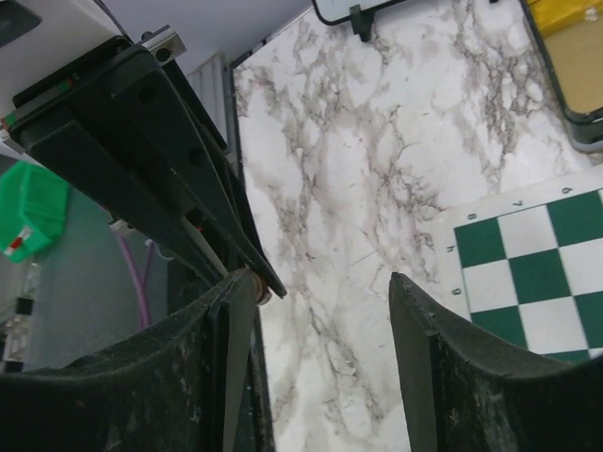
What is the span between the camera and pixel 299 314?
1.380 ft

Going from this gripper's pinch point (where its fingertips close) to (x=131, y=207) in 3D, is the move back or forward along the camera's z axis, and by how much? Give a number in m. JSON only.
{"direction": "forward", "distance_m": 0.034}

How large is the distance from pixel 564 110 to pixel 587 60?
89 millimetres

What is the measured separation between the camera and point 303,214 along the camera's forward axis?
1.516 feet

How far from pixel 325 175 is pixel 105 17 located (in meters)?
0.315

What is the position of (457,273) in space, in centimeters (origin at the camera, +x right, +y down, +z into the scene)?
(13.0, 4.0, 33.2)

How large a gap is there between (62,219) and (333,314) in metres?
0.657

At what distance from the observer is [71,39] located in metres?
0.158

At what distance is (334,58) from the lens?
518 millimetres

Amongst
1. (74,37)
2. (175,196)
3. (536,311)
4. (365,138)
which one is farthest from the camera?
(365,138)

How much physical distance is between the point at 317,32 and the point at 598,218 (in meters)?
0.429

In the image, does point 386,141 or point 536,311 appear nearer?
point 536,311

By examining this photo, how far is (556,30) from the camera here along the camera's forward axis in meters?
0.345

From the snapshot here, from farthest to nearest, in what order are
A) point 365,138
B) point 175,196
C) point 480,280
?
1. point 365,138
2. point 480,280
3. point 175,196

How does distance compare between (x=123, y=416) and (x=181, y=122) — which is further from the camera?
(x=181, y=122)

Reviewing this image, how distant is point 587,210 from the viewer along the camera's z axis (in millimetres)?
286

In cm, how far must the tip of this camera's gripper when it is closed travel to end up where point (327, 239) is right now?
28.2

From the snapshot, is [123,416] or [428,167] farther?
[428,167]

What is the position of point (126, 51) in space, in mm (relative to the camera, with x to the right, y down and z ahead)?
(-67, -67, 163)

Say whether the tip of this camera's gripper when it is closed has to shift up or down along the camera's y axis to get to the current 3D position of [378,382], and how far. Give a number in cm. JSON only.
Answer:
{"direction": "down", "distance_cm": 11.4}

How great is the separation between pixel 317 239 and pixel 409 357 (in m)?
0.336

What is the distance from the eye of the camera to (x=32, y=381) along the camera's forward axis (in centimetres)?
4.6

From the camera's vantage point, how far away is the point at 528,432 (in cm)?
4.5

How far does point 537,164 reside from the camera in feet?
1.052

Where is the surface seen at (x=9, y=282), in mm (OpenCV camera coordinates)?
(-1284, 252, 1902)

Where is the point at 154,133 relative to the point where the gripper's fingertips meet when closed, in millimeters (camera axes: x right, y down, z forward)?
(-67, -58, 23)
